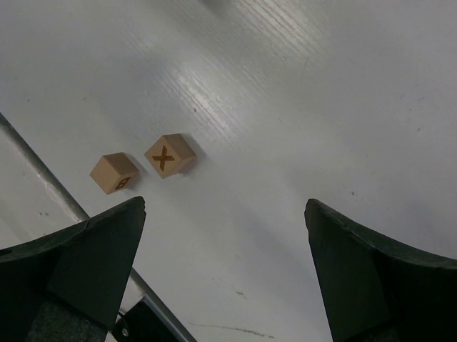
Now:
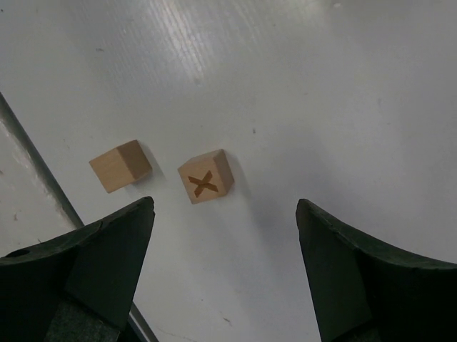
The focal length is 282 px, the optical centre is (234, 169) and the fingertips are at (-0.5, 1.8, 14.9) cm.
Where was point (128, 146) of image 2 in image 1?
[115, 156]
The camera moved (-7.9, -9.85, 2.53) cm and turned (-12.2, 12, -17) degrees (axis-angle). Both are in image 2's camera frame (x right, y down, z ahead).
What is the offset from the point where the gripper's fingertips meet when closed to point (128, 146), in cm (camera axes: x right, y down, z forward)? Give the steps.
Match in image 1: (115, 156)
Lens distortion: small
Without the rotation = (115, 156) rotated by (12.2, -12, 17) degrees = (51, 39)
Shift in y = 39 - 146 = -107 px
Pixels from centre = 39 - 169 = -130 px
Depth = (focal length · move down - pixels from centre · move ahead) / shift = (282 · (-9.85) - (-130) · 2.53) / (-107) = (-2777.7 - (-328.9)) / (-107) = -2448.8 / (-107) = 22.9 cm
Right of the camera = (x - centre x) · depth / focal length = (128 - 234) · 22.9 / 282 = -8.6 cm
Down from the camera = (y - centre y) · depth / focal length = (146 - 169) · 22.9 / 282 = -1.9 cm
From the fingertips = (right, down, depth) - fingertips = (-8.6, -1.9, 22.9) - (-0.5, 1.8, 14.9) = (-8.1, -3.7, 8.0) cm
Between the fingers? no
